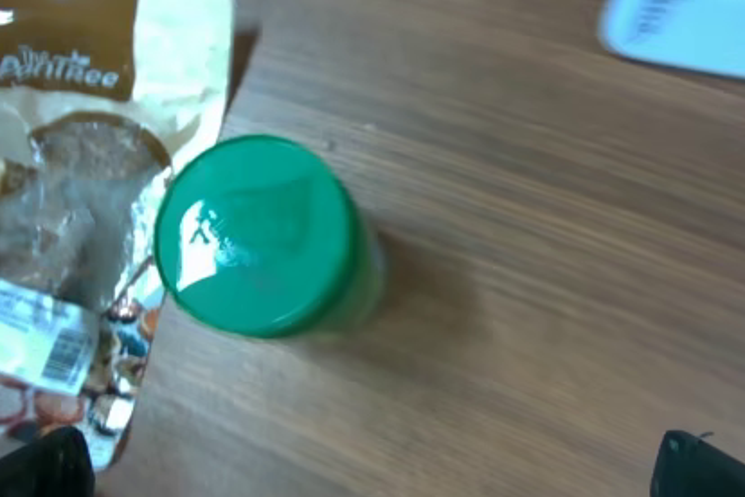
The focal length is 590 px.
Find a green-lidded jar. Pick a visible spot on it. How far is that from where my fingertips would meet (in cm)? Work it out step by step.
Where the fingertips would meet: pixel (371, 458), depth ≈ 9.5 cm
Green-lidded jar: pixel (267, 254), depth ≈ 18.3 cm
Ahead = object depth − fingertip depth = 18.3 − 9.5 = 8.8 cm
Right of the fingertips ≈ -3.3 cm
Down from the fingertips ≈ -3.1 cm
Straight-line distance = √(ahead² + right² + down²) = √(8.8² + (-3.3)² + (-3.1)²) = 9.9 cm
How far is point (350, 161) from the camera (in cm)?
27.5
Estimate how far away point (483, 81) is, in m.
0.272
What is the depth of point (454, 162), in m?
0.267
